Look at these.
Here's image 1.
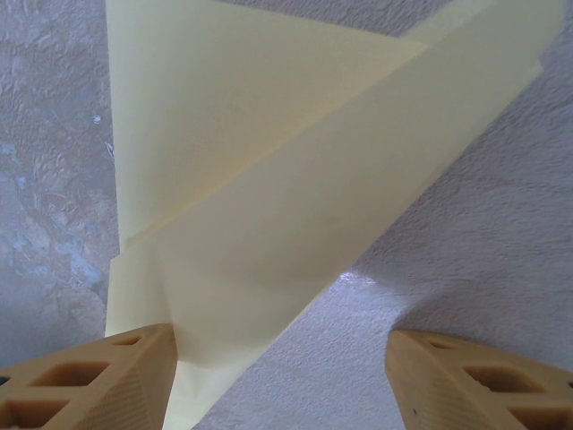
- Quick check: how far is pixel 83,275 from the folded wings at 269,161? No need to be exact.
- Approximately 8 cm.
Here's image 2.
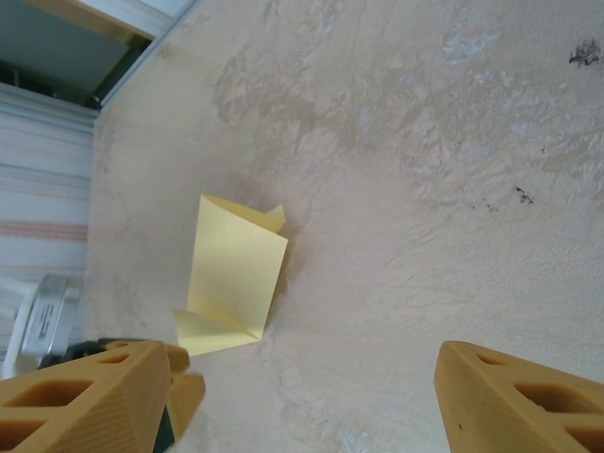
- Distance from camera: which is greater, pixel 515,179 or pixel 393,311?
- Pixel 393,311.
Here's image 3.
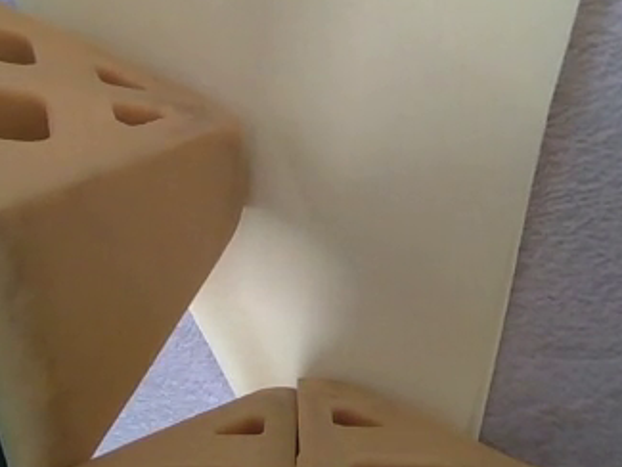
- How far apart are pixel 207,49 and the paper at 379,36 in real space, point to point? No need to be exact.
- Approximately 2 cm.
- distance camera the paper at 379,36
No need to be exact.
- Approximately 7 cm.
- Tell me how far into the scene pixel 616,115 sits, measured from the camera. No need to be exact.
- Approximately 6 cm.
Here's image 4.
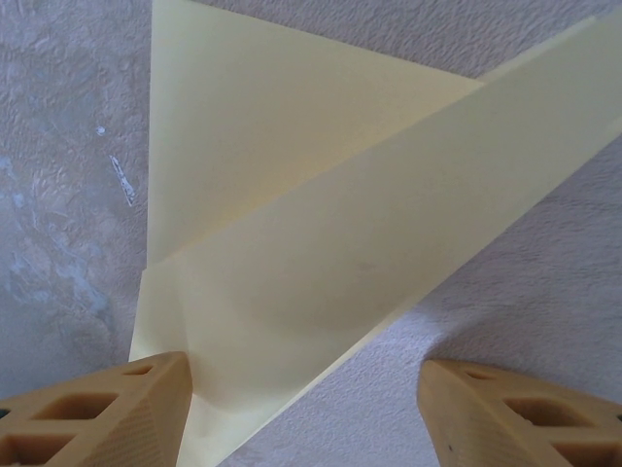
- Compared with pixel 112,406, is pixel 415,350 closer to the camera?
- No.
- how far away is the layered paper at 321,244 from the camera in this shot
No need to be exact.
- Approximately 8 cm.
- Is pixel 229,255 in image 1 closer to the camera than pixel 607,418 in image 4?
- No.
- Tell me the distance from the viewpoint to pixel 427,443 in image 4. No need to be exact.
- Approximately 10 cm.
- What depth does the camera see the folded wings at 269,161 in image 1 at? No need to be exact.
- Approximately 8 cm.
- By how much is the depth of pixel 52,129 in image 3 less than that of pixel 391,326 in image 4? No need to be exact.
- 2 cm.
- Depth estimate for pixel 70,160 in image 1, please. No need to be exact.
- Approximately 10 cm.
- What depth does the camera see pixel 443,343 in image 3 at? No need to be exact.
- Approximately 8 cm.
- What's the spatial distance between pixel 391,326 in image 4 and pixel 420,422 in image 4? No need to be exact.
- Approximately 3 cm.
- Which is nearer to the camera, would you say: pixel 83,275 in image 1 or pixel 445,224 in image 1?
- Pixel 445,224 in image 1.
